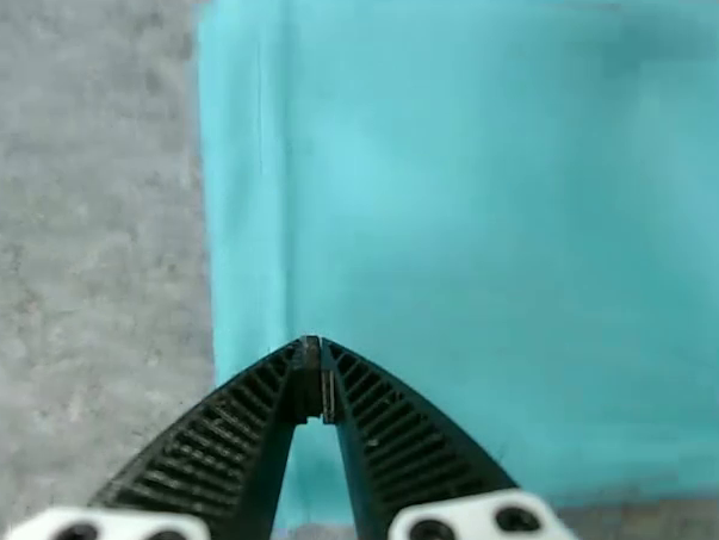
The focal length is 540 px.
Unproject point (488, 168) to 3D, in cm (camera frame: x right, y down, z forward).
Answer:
(3.4, -2.7, 14.6)

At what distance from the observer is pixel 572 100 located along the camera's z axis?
0.479 ft

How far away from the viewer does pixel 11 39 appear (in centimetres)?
14.4

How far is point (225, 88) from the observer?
146mm

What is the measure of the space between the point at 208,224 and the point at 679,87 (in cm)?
13.1

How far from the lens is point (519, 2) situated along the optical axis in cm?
14.4

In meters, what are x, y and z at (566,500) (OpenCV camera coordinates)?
(0.056, 0.062, 0.149)

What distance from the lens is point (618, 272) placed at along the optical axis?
0.149 meters

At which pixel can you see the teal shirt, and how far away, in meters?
[485,223], 0.147 meters

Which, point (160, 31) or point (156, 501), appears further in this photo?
point (160, 31)

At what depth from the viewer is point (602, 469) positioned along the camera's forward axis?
149 mm

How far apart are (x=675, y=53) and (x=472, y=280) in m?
0.080

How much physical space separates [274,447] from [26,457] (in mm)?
95

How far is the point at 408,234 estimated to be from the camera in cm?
14.6

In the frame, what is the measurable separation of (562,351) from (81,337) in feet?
0.432

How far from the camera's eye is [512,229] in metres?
0.147

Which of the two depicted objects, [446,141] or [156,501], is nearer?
[156,501]
